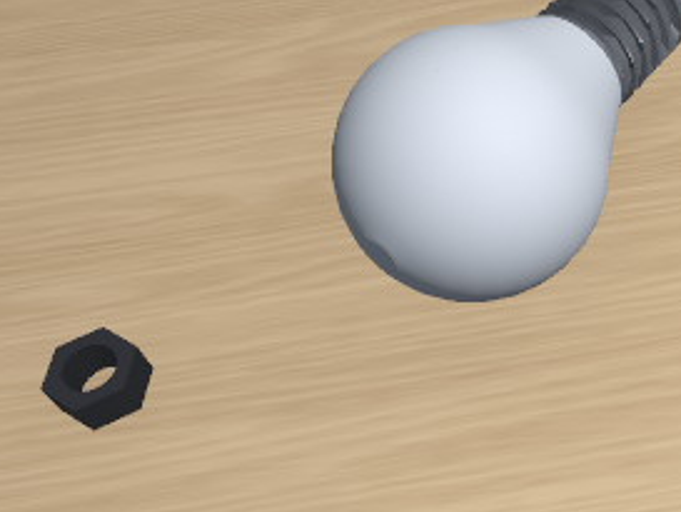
- which one closer to camera, the spot at (x=500, y=88) or the nut seen at (x=86, y=365)?
- the spot at (x=500, y=88)
- For this photo, is the spot at (x=410, y=423) or the spot at (x=527, y=176) closer to the camera?
- the spot at (x=527, y=176)
- Along the viewing direction, how far away is the spot at (x=450, y=310)?
- approximately 20.4 centimetres
- How far is it from the nut seen at (x=86, y=365) over to the spot at (x=565, y=183)?
- approximately 10.3 centimetres
